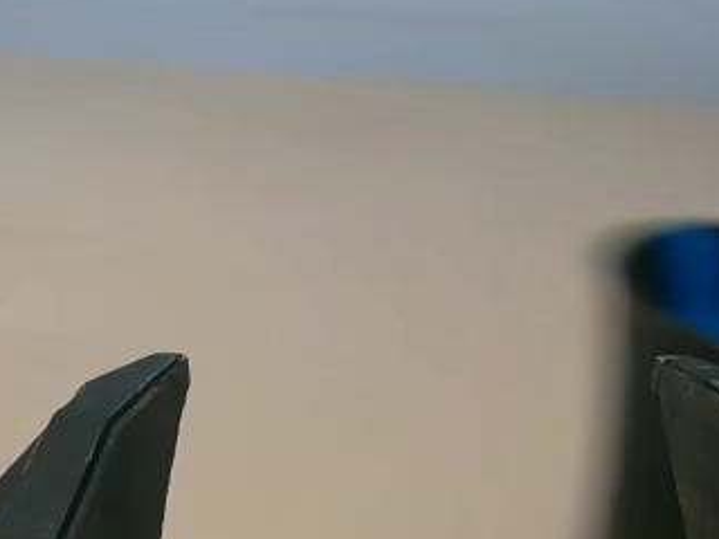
Between point (513,160) and point (279,257), the more distant from the lens is point (513,160).
Between point (194,463) and point (32,367), the more distant from the lens is point (32,367).
Between point (129,149) and point (14,297), the more distant from the lens is point (129,149).
The distance from the camera to point (286,450) comes out to 0.31 metres.
